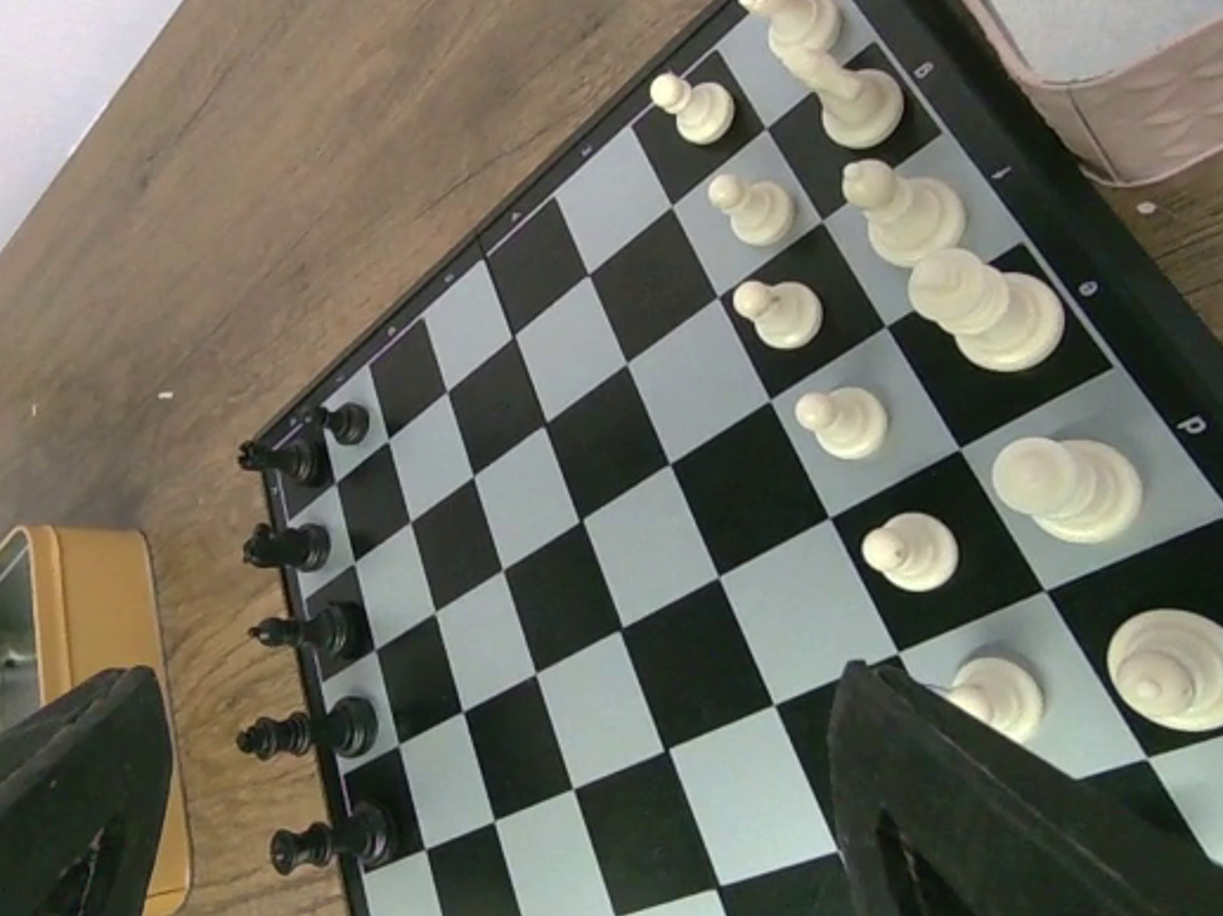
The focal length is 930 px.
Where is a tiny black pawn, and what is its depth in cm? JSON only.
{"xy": [363, 836], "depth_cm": 28.3}
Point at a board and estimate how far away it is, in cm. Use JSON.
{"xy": [594, 536], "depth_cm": 25.3}
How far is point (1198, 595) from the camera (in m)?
0.160
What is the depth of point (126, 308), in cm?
53.0
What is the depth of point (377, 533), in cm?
31.7
